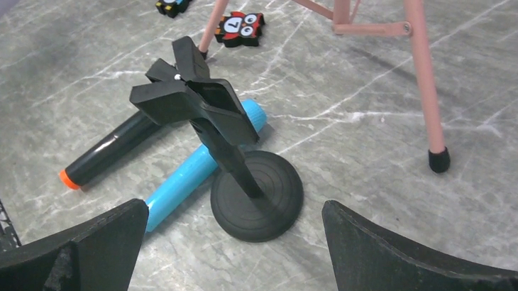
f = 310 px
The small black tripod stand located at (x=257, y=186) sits 18.8 cm from the gripper's fingertips.
